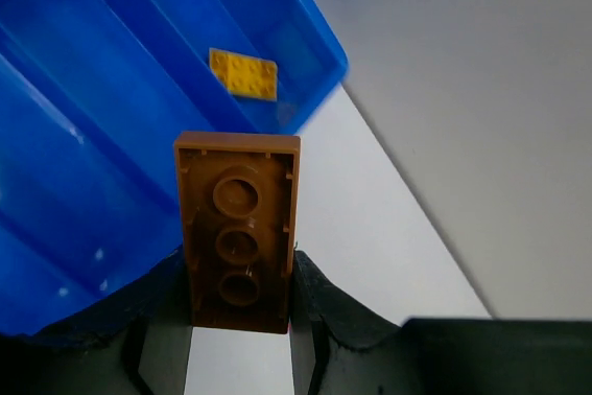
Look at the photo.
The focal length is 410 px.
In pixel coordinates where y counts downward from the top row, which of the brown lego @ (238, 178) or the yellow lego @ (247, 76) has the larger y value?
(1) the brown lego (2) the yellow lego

1

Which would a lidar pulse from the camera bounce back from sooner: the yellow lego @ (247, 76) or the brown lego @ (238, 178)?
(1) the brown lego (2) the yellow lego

1

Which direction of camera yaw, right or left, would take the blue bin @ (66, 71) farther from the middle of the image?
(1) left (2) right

2

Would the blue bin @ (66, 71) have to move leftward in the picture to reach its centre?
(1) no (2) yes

1

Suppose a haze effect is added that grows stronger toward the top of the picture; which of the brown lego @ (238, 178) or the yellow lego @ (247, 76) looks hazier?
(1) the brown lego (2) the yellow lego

2

